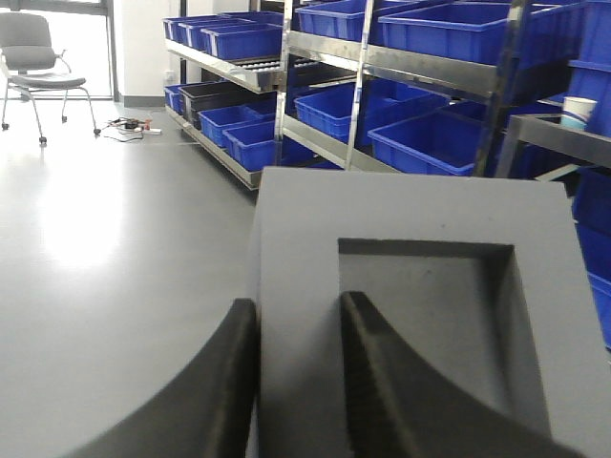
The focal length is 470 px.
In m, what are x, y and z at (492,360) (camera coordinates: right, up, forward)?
(0.055, -0.042, 0.132)

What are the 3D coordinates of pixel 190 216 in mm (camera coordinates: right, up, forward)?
(-573, -42, 2575)

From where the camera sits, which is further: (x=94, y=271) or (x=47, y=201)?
(x=47, y=201)

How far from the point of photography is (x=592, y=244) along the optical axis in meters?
1.475

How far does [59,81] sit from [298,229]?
395.8 centimetres

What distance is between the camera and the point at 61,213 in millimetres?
2468

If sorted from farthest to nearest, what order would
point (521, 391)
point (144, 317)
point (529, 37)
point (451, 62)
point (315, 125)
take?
point (315, 125) → point (144, 317) → point (451, 62) → point (529, 37) → point (521, 391)

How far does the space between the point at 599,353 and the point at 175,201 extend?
2.715 m

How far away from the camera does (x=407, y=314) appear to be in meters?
0.134

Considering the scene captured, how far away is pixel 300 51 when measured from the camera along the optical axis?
227.3 cm

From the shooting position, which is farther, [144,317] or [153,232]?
[153,232]

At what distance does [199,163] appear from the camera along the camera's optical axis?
3.396 meters

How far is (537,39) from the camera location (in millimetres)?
1305

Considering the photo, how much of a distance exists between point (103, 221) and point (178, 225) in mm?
376

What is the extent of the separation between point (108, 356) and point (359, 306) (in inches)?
63.32

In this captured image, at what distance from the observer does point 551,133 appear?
3.896 feet

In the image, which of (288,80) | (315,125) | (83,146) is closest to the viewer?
(315,125)

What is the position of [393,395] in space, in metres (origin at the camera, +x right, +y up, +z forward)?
(0.015, -0.029, 0.074)

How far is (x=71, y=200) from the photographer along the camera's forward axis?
2622 millimetres

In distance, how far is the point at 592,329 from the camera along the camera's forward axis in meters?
0.126

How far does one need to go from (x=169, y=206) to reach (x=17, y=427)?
5.048ft

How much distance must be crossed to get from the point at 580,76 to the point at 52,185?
270.0cm

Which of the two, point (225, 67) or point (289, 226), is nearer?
point (289, 226)
